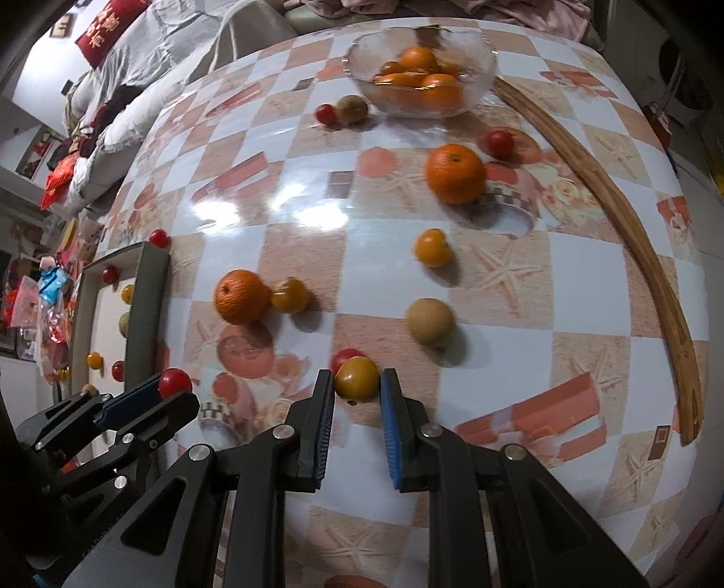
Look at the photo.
Which is farther out, the spot at (342,517) or the yellow cherry tomato near (356,378)?
Answer:
the spot at (342,517)
